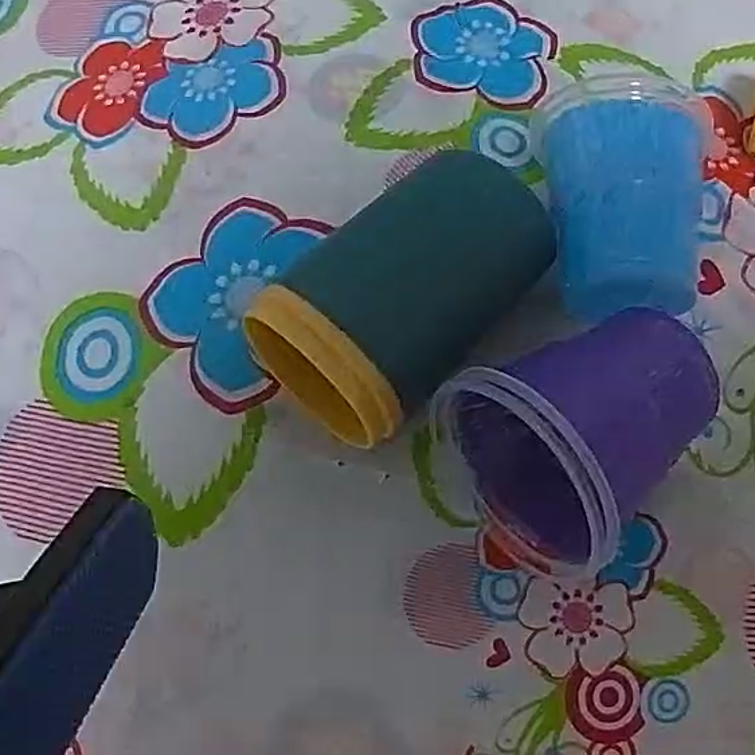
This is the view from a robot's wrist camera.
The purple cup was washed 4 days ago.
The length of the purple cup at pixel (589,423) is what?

9.2cm

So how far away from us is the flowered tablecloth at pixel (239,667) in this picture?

25.0cm

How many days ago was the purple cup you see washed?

4 days ago

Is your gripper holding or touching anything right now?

No, my gripper isn't holding or touching any of the objects.

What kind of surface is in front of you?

It is a white surface covering printed with colourful flowers, leaves and circles.

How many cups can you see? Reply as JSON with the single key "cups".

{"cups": 3}

